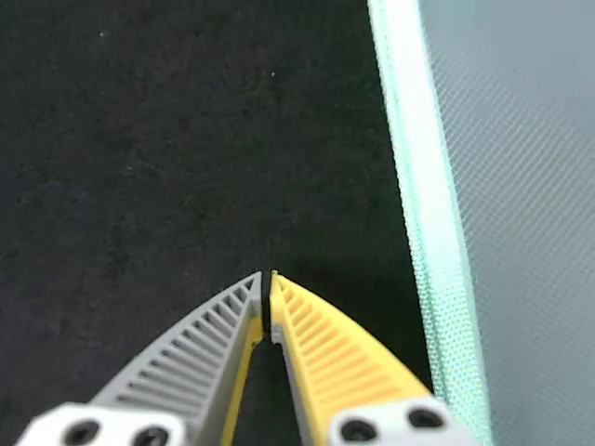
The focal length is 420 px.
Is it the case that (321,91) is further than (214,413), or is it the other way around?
(321,91)

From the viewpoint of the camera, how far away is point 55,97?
139 millimetres

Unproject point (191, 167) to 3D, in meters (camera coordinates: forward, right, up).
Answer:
(0.137, -0.031, 0.016)

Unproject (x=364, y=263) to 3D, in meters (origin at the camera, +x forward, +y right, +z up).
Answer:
(0.133, 0.024, -0.014)

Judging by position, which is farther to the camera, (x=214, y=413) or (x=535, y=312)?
(x=535, y=312)

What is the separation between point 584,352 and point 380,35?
119 millimetres

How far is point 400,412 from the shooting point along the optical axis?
3.19 inches

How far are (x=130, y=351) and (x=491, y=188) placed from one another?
0.416 ft

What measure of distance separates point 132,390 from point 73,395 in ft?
0.184

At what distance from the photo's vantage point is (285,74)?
13.9 centimetres

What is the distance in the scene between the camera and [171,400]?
0.087 meters

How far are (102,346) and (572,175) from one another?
160 mm

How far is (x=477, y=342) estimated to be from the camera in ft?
0.435

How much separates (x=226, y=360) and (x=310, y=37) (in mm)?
104

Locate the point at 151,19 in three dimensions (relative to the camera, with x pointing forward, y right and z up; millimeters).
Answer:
(142, -45, 66)

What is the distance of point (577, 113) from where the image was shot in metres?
0.136

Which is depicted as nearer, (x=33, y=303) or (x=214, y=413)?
(x=214, y=413)

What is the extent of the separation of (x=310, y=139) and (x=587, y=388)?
0.116 metres

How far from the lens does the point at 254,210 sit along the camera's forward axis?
0.135 metres

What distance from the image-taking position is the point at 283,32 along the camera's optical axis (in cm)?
14.0

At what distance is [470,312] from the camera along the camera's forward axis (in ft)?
0.437
